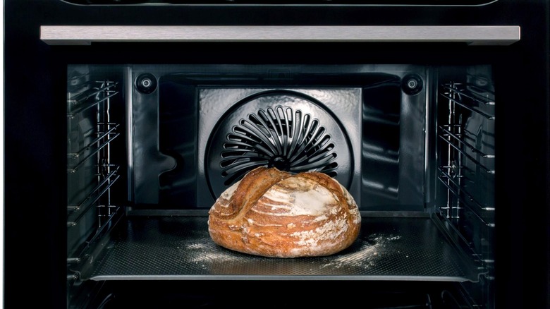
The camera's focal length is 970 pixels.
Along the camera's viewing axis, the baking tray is 121.0 centimeters out.
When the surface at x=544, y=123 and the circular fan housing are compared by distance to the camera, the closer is the surface at x=544, y=123.
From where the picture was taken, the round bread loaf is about 120.6 centimeters away.
